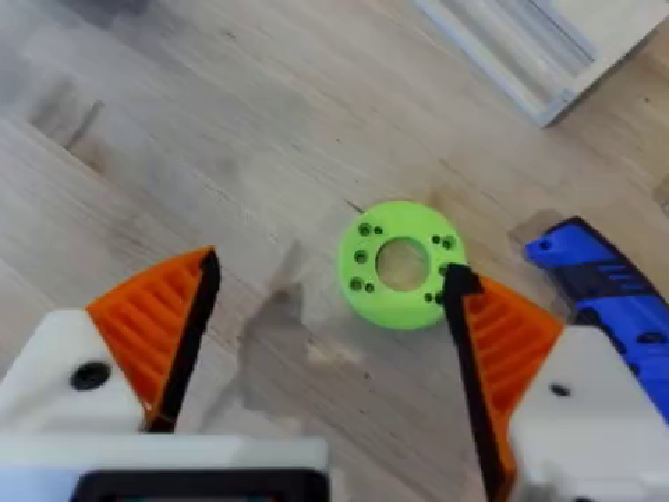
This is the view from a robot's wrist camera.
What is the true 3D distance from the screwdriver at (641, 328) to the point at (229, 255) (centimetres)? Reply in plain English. Close to 27.5 cm.
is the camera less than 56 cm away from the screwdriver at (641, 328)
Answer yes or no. yes
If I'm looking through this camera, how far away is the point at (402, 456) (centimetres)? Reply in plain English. About 34.9 cm.
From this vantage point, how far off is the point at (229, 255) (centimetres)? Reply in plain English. 36.8 cm from the camera.
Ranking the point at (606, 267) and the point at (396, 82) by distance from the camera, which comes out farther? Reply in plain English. The point at (396, 82), by depth.
